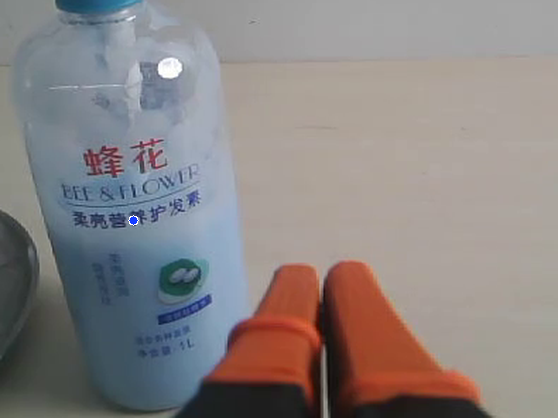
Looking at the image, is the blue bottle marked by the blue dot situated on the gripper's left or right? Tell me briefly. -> The answer is left.
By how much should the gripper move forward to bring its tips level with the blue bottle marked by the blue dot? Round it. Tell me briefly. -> I'd say 0.16 metres.
